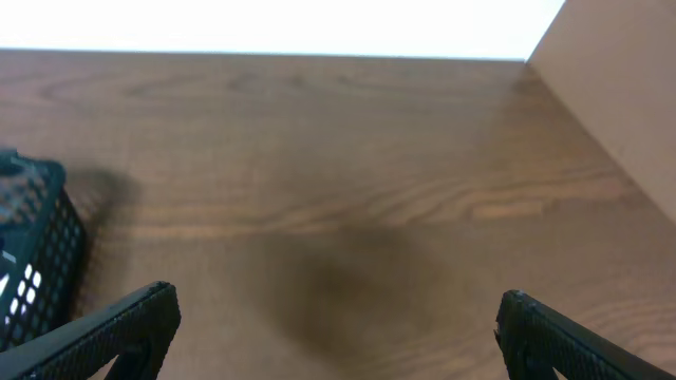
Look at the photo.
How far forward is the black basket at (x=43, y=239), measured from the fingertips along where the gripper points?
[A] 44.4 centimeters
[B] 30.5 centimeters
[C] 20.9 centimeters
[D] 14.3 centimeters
D
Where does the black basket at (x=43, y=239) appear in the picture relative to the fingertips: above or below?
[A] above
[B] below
A
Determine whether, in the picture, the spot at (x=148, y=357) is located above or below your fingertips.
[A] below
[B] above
A
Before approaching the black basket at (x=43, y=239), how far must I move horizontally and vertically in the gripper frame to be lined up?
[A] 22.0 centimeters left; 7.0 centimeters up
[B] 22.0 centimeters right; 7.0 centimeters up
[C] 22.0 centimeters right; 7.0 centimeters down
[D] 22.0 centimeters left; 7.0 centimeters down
D
